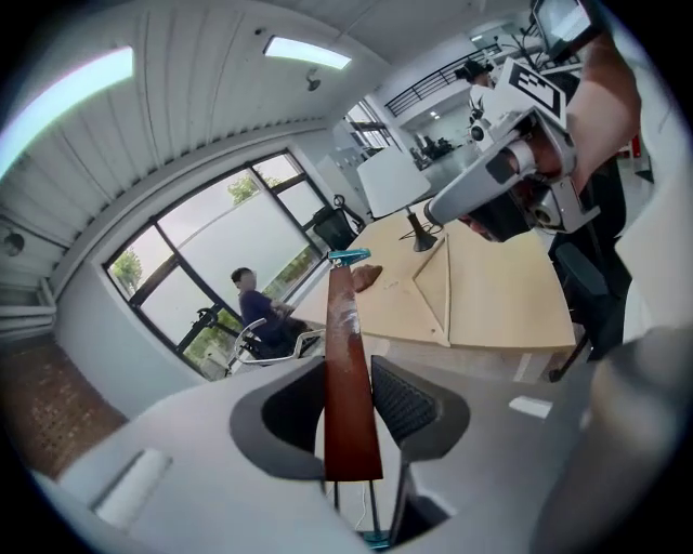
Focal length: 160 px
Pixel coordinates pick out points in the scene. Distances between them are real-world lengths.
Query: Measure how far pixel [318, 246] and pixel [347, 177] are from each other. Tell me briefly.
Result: Looks like 1.32 metres.
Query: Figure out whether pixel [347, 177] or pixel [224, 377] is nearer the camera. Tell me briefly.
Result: pixel [224, 377]
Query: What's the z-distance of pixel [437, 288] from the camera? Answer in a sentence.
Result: It's about 0.39 metres away.
